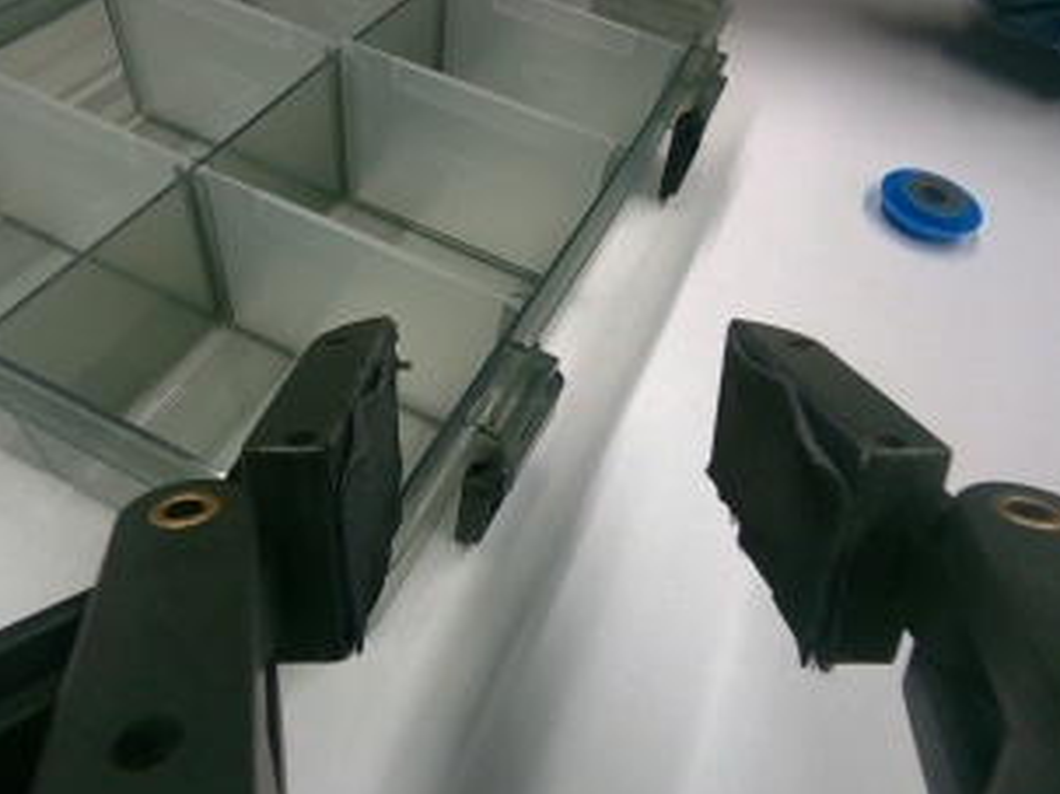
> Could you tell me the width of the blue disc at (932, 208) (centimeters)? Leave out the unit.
2.8
